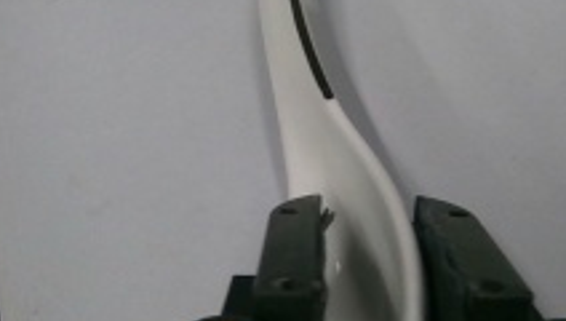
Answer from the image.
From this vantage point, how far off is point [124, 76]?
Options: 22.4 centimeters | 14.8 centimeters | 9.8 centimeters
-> 14.8 centimeters
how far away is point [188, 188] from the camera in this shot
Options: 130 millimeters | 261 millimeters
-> 130 millimeters
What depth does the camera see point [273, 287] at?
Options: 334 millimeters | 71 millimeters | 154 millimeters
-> 71 millimeters
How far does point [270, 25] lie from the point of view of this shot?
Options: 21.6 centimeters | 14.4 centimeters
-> 14.4 centimeters
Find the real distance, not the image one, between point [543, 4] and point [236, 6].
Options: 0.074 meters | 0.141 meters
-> 0.074 meters
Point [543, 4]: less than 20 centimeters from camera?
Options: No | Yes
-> Yes
